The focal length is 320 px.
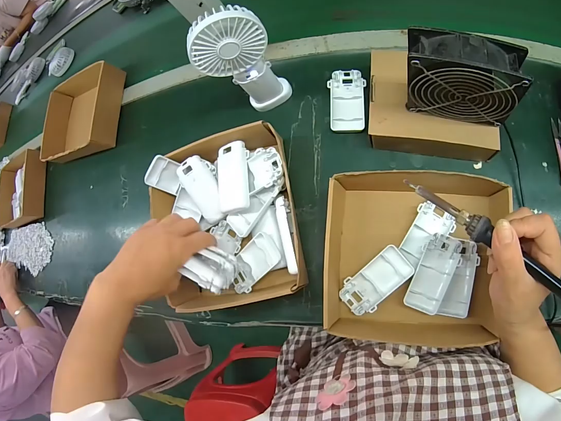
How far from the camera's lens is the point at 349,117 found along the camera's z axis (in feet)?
1.35

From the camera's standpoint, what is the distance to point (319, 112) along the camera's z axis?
440 mm

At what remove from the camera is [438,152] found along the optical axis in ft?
1.21

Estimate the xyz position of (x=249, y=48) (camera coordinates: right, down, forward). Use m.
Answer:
(-0.038, -0.189, 0.332)

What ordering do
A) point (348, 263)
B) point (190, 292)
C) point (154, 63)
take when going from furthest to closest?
1. point (154, 63)
2. point (190, 292)
3. point (348, 263)

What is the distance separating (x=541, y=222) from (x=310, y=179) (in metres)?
0.30

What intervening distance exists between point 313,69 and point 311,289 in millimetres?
326

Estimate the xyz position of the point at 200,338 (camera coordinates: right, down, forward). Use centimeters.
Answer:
(-33.4, 51.5, 119.3)

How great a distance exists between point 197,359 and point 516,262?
4.061 feet

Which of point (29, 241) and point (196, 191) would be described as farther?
point (29, 241)

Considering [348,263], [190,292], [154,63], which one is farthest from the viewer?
[154,63]

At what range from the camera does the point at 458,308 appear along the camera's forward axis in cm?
33.0

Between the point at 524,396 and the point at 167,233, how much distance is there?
41.5 centimetres

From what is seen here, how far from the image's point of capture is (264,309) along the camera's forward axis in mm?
424

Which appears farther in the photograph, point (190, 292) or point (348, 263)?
point (190, 292)

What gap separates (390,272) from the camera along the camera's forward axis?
1.186ft

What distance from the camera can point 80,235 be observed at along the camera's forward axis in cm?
57.1

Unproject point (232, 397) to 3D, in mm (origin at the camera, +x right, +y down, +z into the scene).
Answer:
(-138, 504, 750)

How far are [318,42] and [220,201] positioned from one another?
0.963 feet

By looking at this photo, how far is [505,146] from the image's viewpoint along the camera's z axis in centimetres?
35.5

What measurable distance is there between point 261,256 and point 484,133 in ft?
1.05

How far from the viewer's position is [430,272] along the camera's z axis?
34.7 centimetres
